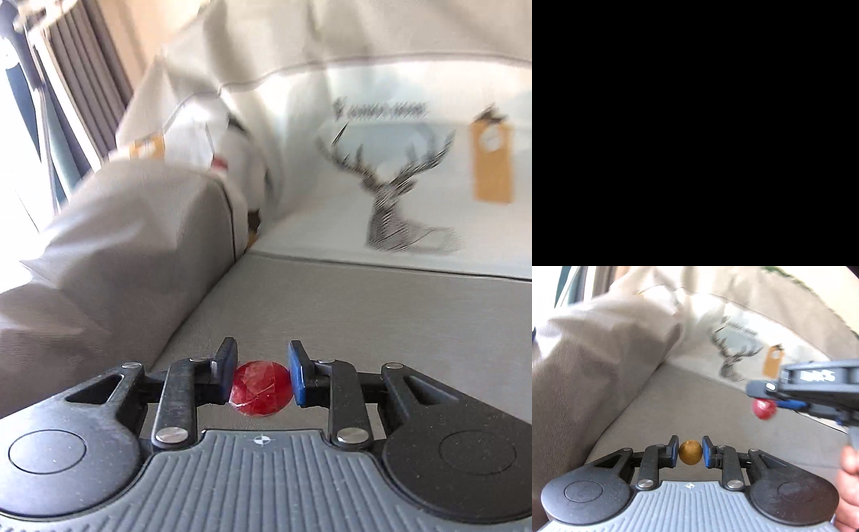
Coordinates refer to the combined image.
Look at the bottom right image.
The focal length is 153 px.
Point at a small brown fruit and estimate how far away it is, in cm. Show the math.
Location: (690, 452)
Edge pixels: (690, 439), (690, 465)
Span in the image = 465 - 439 = 26 px
Physical span ≈ 2.3 cm
Depth = focal length * physical span / span in the image = 153 * 2.3 / 26 = 13.5 cm
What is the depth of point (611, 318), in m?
0.161
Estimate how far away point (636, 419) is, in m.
0.231
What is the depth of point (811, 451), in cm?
30.7
